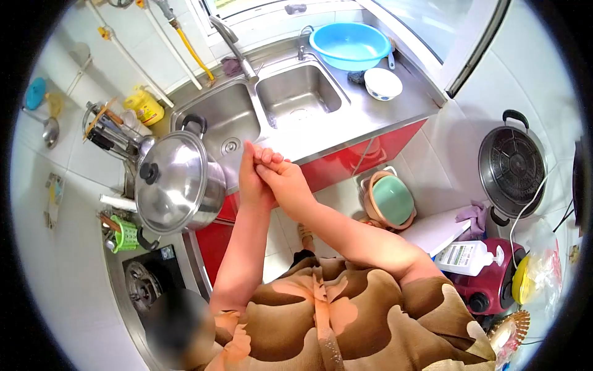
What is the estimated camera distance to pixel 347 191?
1.27 m

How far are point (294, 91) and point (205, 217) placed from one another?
2.357 feet

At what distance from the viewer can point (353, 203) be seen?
4.315 feet

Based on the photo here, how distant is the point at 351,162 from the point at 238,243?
3.646 ft

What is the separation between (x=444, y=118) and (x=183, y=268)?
116.6 centimetres

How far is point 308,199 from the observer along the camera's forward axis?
296 millimetres

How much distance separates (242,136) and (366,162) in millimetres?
843

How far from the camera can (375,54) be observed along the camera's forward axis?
653 mm

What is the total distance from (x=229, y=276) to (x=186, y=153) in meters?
0.33

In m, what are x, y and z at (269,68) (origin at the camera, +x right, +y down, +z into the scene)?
(-0.145, -0.525, 0.743)

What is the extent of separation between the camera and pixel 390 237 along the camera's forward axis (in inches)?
10.57

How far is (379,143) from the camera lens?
123.0cm

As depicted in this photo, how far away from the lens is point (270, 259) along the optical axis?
1.12m

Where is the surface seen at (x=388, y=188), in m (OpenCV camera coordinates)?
(0.567, 0.028, 1.144)

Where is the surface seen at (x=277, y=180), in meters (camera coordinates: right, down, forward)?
(-0.037, -0.005, 0.295)

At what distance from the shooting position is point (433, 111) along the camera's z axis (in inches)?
25.86

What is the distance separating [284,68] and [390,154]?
900mm

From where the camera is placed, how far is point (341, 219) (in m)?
0.29
